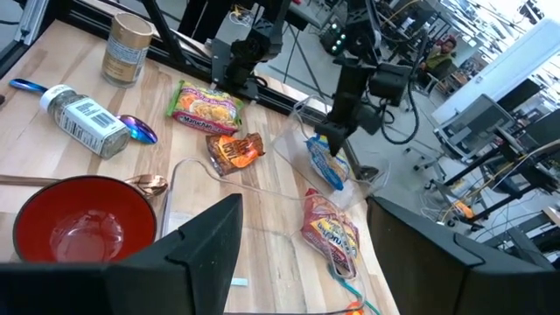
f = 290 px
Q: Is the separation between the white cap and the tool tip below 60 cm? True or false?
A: True.
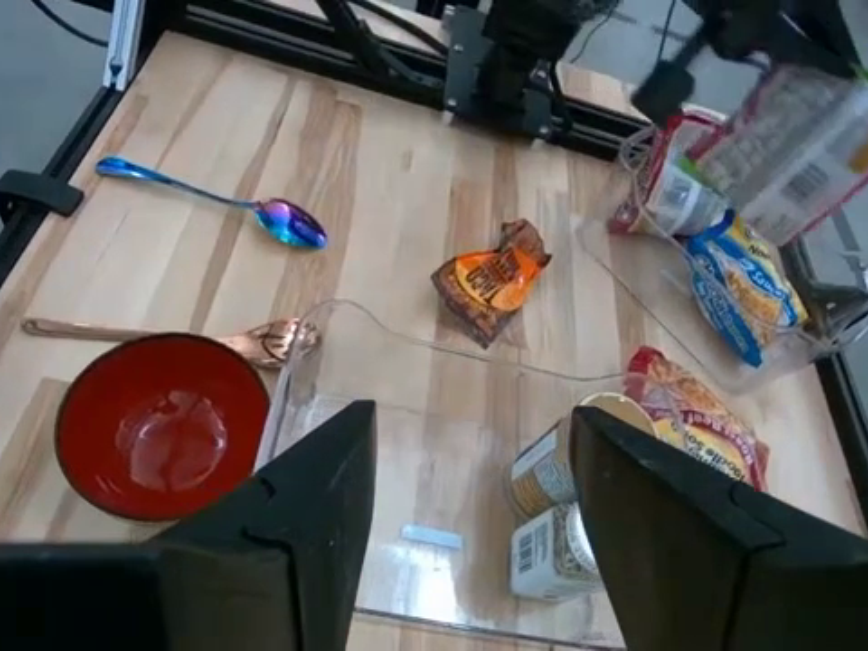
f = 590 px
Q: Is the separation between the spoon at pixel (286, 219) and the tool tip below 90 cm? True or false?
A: True.
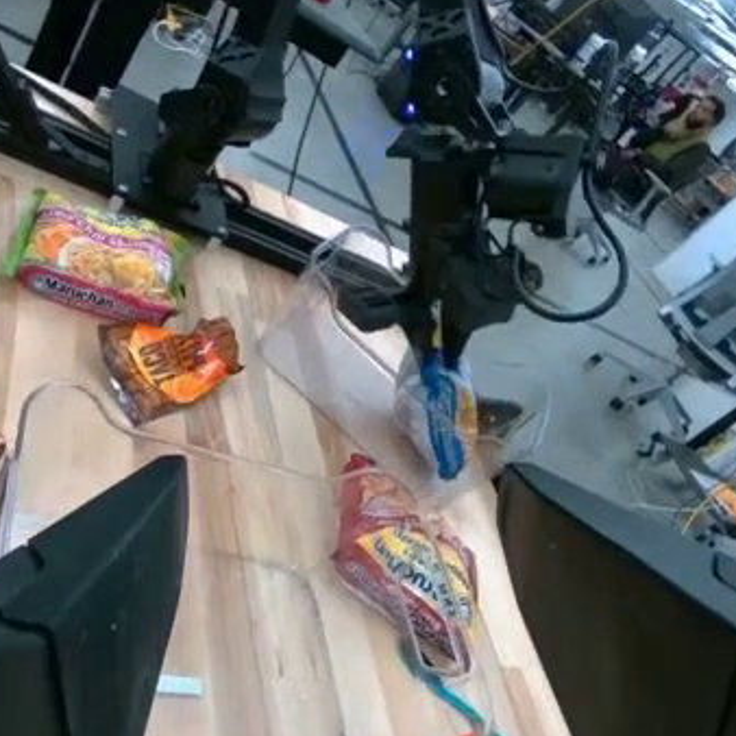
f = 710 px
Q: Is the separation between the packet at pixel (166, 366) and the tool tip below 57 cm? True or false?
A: True.
